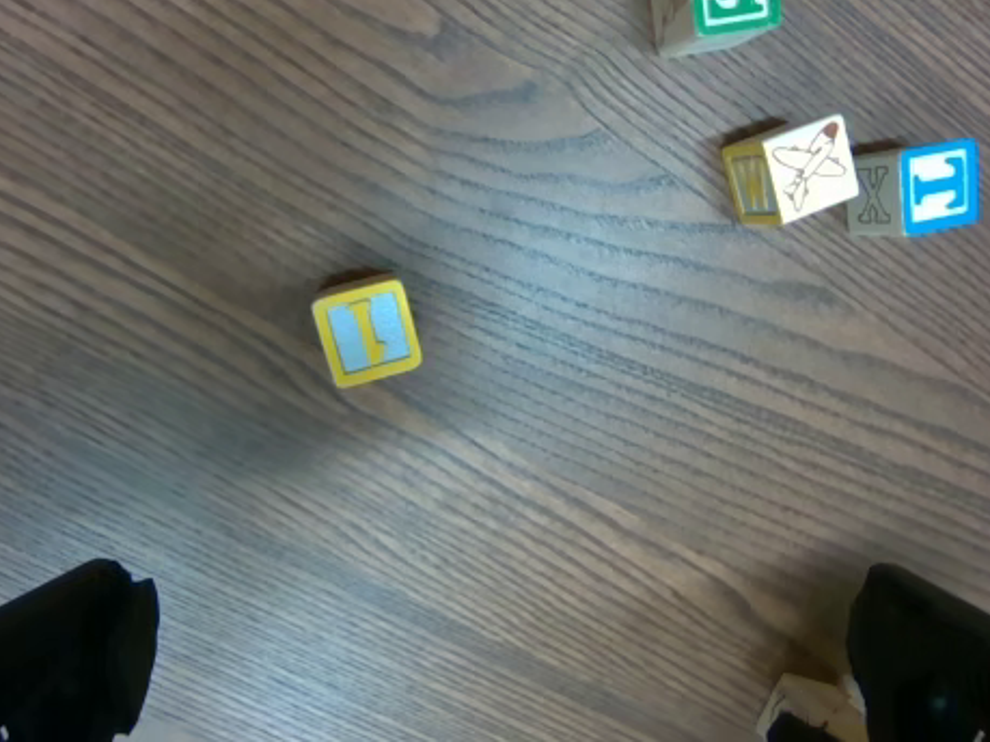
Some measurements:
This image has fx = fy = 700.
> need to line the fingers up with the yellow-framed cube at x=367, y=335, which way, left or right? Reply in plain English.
From the hand's current position, the yellow-framed cube at x=367, y=335 is to the left.
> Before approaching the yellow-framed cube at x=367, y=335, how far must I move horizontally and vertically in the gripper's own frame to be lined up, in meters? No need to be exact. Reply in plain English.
Aligning the claw with the yellow-framed cube at x=367, y=335 in the gripper frame takes 0.04 m to the left and 0.02 m down.
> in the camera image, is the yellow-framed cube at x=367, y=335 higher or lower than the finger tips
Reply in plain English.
The yellow-framed cube at x=367, y=335 is higher in the camera image.
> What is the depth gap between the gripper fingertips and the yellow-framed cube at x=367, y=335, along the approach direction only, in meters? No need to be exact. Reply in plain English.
Along where the gripper points, the separation between its tips and the yellow-framed cube at x=367, y=335 is 0.13 m.
